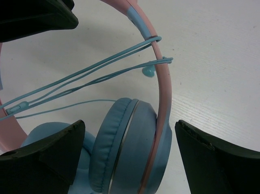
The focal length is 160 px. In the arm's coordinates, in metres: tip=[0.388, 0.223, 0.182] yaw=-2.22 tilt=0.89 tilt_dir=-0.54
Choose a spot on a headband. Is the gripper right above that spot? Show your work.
Headband: at (162, 89)
Spot straight below the gripper: (129, 123)
Offset right in the image: about 0.029 m
Offset up in the image: about 0.027 m
Image right, in the arm's axes = (cos(yaw), sin(yaw)) = (cos(-2.22), sin(-2.22)) = (-0.605, -0.797)
Image up, in the arm's axes = (-sin(yaw), cos(yaw)) = (0.797, -0.605)
Move = offset right * image right + offset up * image up = 0.029 * (-0.605, -0.797) + 0.027 * (0.797, -0.605) = (0.004, -0.039) m
Goal = tip + move = (0.388, 0.223) + (0.004, -0.039) = (0.392, 0.184) m
Distance to move = sqrt(0.004^2 + (-0.039)^2) = 0.039 m
Lined up (within 0.02 m)? 0.039 >= 0.02, so no
